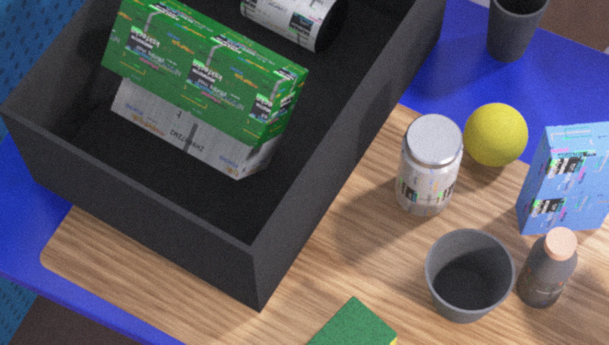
Measured from the camera, the surface at (77,208) is 1.3 metres away.
The actual distance between the ball @ (495,134) and the surface at (355,331) is close to 0.3 metres.
The depth of the ball @ (495,134) is 1.3 metres.
The range from the camera to the jar @ (428,164) is 1.2 metres.
